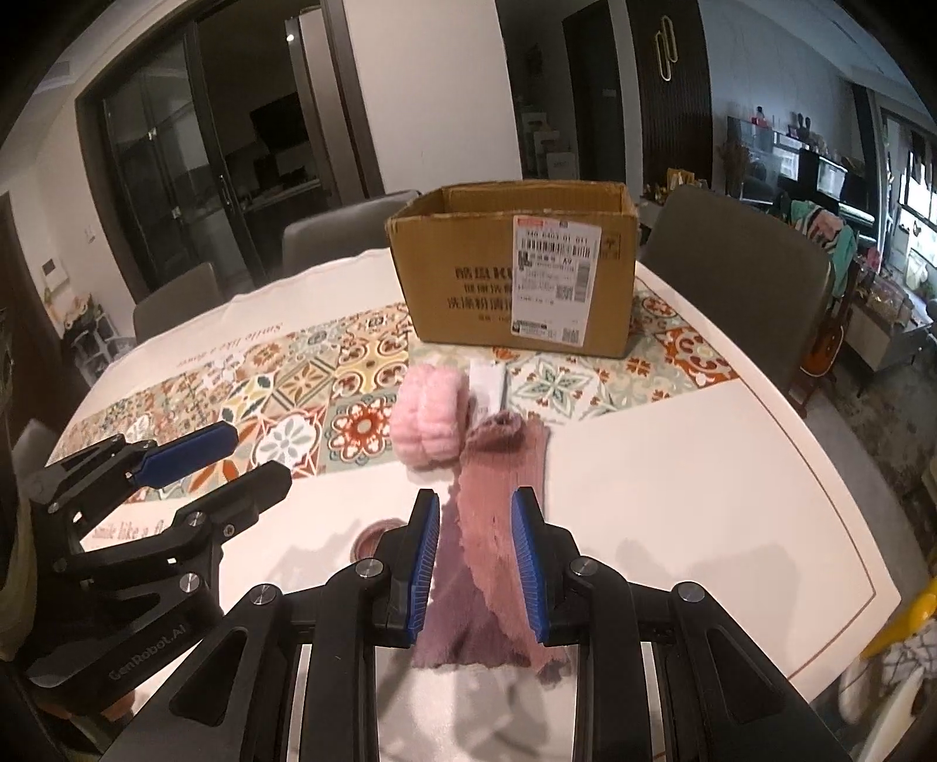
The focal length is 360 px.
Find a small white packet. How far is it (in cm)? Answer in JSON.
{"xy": [486, 381], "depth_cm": 33.6}
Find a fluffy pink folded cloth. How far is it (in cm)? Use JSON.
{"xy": [431, 419], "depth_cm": 25.7}
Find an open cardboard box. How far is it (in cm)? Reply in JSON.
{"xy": [516, 276], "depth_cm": 31.3}
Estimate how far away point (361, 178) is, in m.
1.30
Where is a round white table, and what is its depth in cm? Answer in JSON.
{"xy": [703, 499], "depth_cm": 22.3}
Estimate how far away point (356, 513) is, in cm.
26.3
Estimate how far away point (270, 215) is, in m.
2.77
